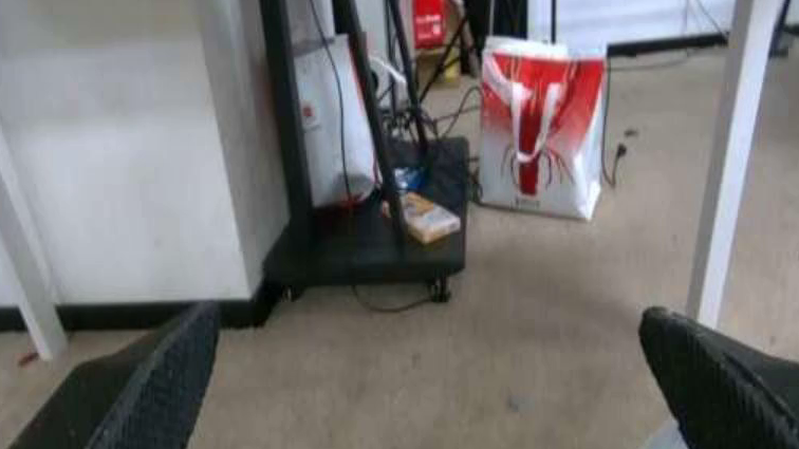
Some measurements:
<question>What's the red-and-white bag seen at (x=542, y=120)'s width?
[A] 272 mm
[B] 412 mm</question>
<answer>[A] 272 mm</answer>
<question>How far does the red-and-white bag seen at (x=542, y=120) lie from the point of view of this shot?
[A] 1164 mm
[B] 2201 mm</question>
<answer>[A] 1164 mm</answer>
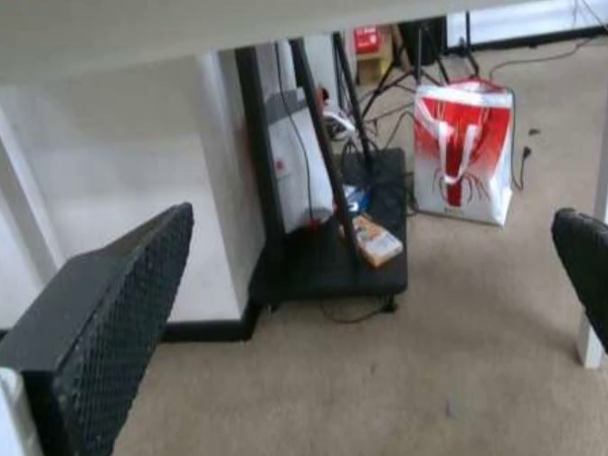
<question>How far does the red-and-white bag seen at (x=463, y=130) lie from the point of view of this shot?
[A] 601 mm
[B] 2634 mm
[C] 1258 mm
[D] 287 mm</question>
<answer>[C] 1258 mm</answer>
